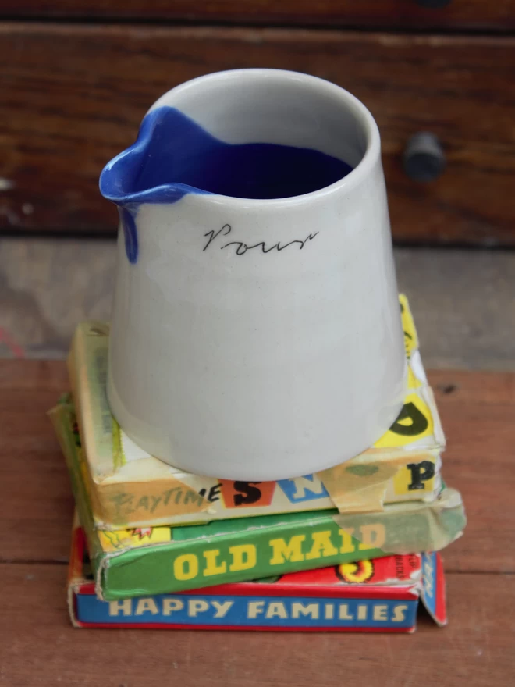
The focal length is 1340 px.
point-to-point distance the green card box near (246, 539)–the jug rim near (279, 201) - 10.0 centimeters
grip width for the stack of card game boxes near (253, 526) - 9.6 centimeters
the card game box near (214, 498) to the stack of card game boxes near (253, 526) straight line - 1.4 centimeters
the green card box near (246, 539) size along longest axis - 9.7 centimeters
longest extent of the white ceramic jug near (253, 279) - 9.7 centimeters
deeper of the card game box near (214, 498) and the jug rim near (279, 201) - the card game box
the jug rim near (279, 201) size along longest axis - 6.4 centimeters
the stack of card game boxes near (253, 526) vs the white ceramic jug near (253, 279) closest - the white ceramic jug
